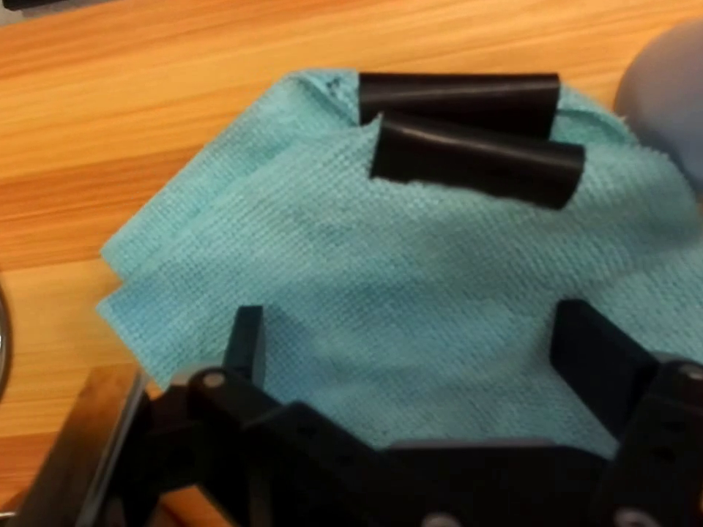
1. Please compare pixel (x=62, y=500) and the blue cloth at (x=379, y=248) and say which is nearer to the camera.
Pixel (x=62, y=500), I think.
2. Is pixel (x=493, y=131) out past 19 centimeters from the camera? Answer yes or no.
No
